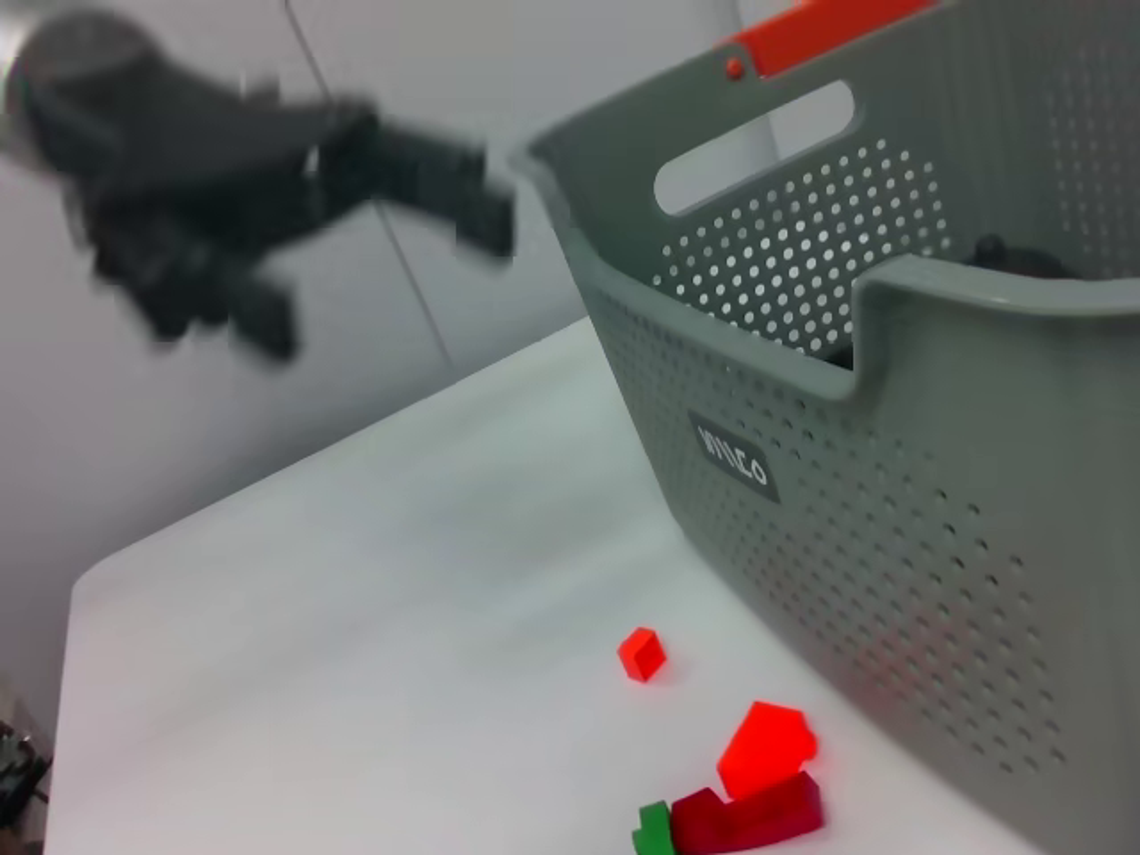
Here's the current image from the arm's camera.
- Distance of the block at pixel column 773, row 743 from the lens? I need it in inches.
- 13.8 inches
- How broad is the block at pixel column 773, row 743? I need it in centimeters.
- 3.2 centimeters
